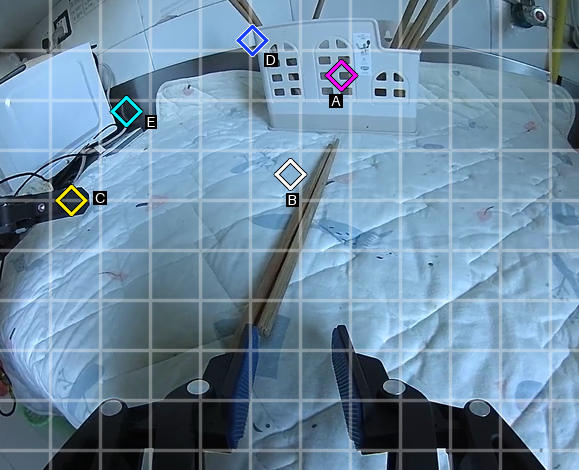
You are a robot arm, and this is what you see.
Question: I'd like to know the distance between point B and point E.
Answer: Somewhere around 23.4 inches.

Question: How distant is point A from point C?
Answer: Straight line: 11.5 inches.

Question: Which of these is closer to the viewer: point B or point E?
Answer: Point B is closer to the camera.

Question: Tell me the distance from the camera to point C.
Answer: That's 6.0 inches.

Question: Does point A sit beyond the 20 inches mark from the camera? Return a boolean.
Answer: False

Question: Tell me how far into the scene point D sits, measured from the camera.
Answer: About 17.5 inches.

